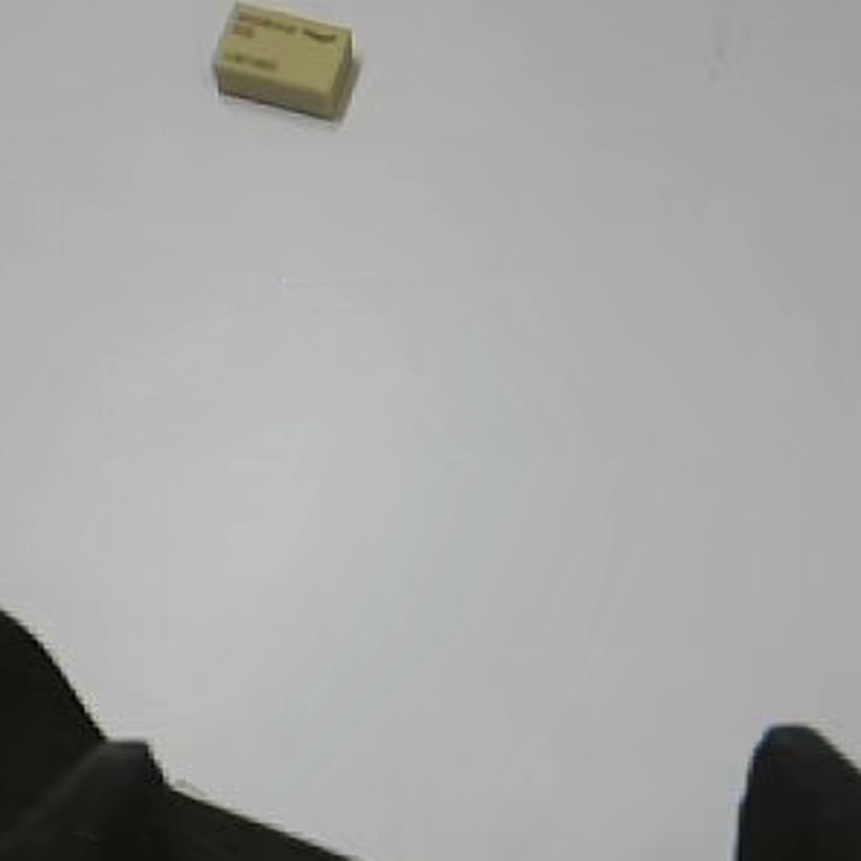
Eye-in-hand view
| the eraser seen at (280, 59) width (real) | 23 mm |
